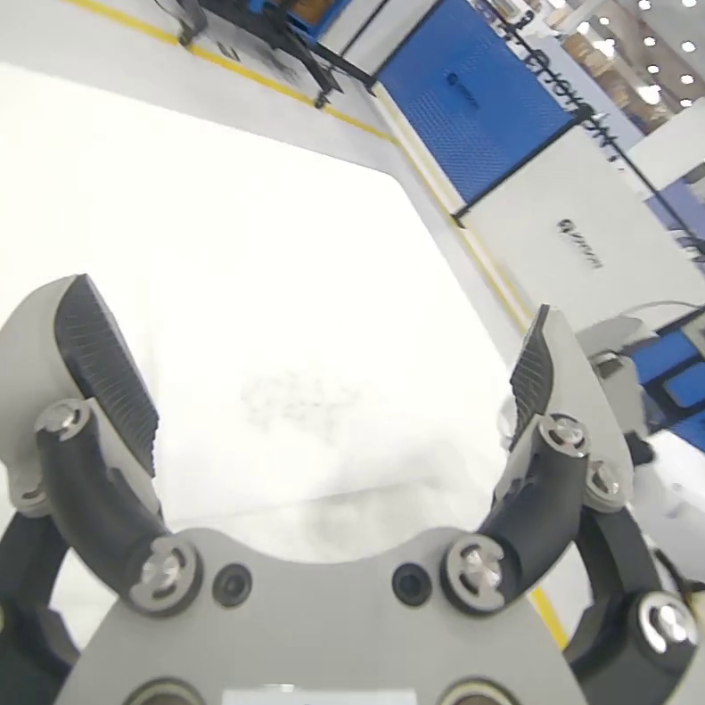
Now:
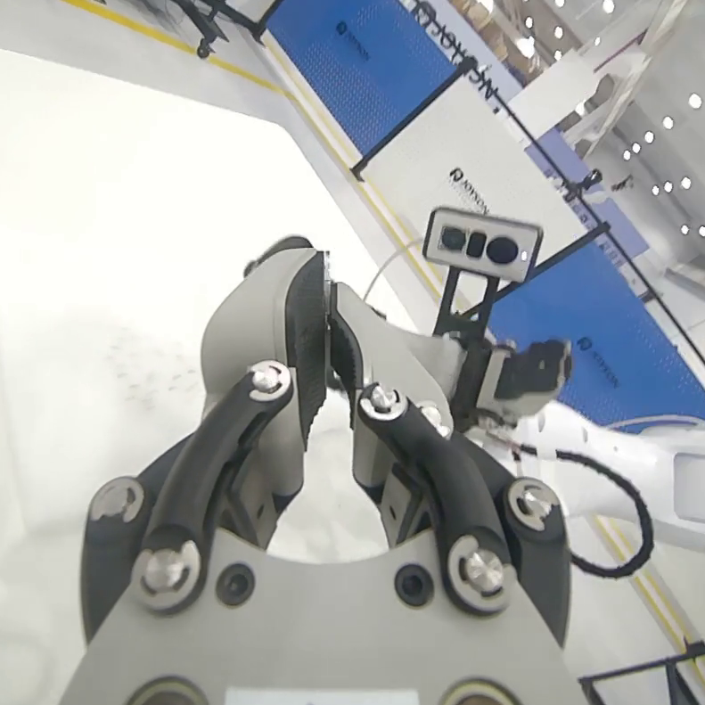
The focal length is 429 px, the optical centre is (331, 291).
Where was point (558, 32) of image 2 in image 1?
[686, 79]
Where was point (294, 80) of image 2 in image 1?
[402, 128]
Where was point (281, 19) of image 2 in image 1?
[393, 71]
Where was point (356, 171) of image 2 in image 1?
[457, 217]
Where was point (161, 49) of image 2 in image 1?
[284, 101]
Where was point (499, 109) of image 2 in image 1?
[616, 158]
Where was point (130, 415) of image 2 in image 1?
[250, 436]
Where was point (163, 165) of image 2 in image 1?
[290, 212]
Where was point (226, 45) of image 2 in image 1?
[341, 97]
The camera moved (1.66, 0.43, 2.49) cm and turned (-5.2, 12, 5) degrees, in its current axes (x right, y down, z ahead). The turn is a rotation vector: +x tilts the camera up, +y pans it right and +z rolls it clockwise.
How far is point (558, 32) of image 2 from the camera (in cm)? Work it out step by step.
Match in image 1: (686, 79)
Lens distortion: too large to triangulate
Depth by eye ≈ 587.0 cm
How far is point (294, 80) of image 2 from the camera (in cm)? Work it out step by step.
Match in image 1: (402, 128)
Lens distortion: small
With the camera's turn undone = (402, 128) rotated by (5.2, -12, -5) degrees = (296, 82)
Parallax in x = 296 - 294 = 2 px, too small to triangulate
Depth by eye ≈ 334.3 cm
